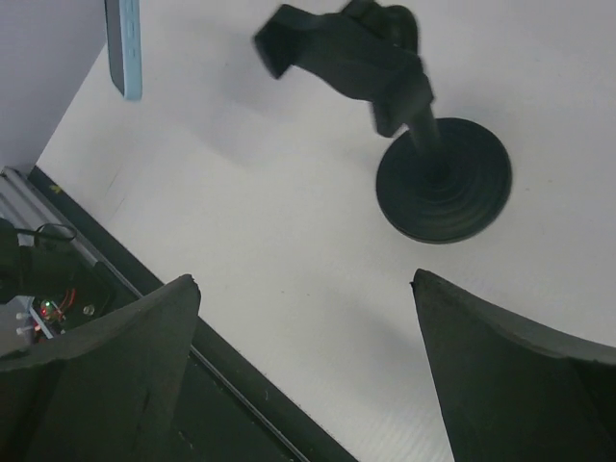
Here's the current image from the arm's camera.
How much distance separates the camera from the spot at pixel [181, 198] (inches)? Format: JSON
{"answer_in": 18.1}
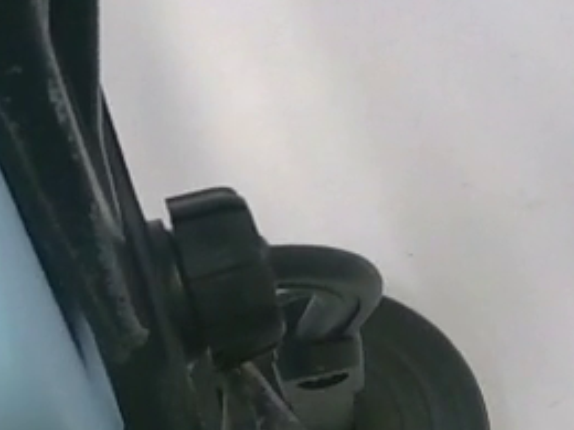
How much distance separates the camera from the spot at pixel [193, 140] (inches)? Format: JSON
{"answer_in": 14.5}
